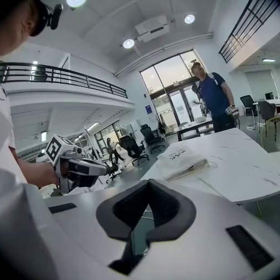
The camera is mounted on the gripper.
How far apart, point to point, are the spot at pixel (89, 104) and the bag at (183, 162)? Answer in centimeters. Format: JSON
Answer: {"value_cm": 297}
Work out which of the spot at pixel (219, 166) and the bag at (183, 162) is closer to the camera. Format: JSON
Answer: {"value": "spot at pixel (219, 166)"}
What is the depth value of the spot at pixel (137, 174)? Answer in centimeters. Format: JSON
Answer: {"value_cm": 210}
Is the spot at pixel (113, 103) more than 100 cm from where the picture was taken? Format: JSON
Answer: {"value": true}
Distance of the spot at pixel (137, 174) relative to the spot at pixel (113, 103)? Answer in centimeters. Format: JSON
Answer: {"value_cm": 288}
